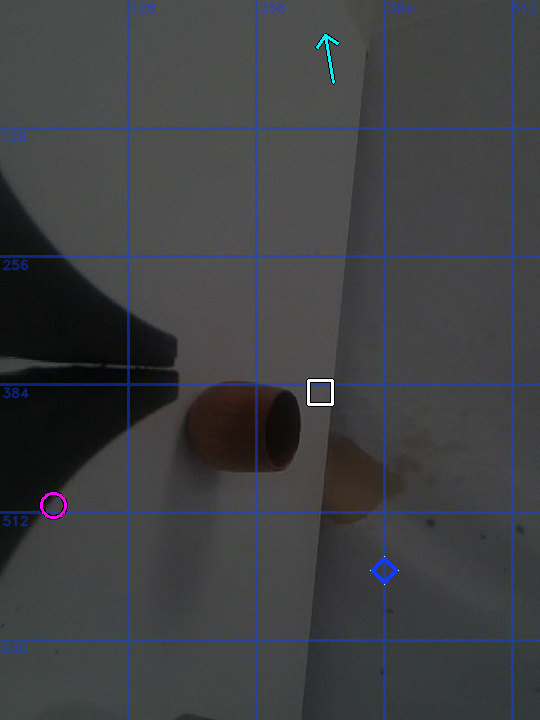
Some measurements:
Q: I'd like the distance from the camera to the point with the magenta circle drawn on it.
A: 13.5 in
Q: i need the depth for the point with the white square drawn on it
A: 28.5 in
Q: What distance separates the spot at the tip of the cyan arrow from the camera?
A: 27.2 in
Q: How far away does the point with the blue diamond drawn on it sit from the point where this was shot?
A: 28.1 in
